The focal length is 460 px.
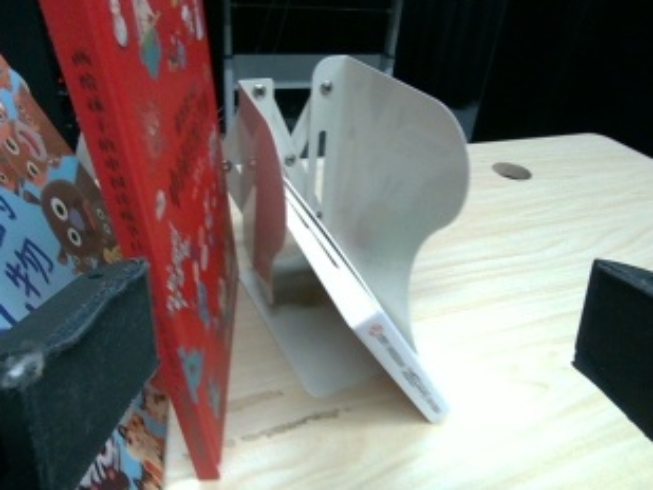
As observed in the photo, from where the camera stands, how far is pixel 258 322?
33.8 centimetres

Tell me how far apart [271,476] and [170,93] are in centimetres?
20.0

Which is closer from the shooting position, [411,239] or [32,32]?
[411,239]

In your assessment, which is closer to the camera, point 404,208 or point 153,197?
point 153,197

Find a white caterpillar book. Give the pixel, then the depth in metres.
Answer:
[396,362], 0.245 metres

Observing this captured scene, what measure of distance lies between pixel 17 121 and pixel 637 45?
1.799 metres

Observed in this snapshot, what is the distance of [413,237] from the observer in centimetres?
28.7

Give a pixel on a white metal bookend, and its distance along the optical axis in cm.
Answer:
[389, 182], 29.6 cm

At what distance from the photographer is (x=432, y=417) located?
0.282 m

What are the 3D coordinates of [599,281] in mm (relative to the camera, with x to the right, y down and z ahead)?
(53, 7, 89)

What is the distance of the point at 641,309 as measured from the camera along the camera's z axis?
0.259ft

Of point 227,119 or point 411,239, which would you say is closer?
point 411,239

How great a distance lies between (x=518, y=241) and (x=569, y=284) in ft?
0.221

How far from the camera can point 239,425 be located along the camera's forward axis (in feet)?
0.886

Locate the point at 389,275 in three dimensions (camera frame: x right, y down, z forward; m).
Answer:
(0.044, 0.021, 0.320)

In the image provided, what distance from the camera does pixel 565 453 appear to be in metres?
0.274

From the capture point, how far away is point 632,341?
0.081 metres

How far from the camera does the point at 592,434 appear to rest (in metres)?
0.287

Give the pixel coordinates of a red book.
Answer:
(157, 203)

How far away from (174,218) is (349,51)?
91.43 inches
